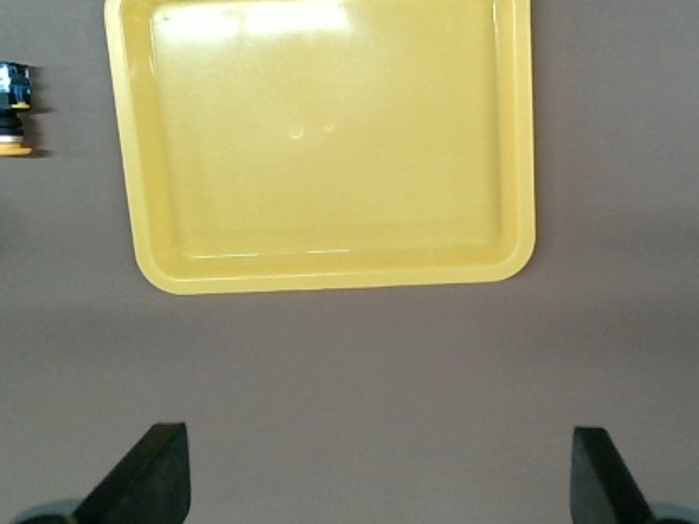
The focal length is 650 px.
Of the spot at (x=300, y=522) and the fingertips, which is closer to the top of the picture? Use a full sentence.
The fingertips are closer to the top edge than the spot at (x=300, y=522).
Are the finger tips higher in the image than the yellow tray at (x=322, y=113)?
No.
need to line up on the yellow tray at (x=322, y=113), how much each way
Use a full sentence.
Getting the TCP in line with the yellow tray at (x=322, y=113) takes 0.076 meters to the left and 0.091 meters up.
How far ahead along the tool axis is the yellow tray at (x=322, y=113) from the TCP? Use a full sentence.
Looking down the gripper's axis, the fingertips are behind the yellow tray at (x=322, y=113) by 0.396 meters.
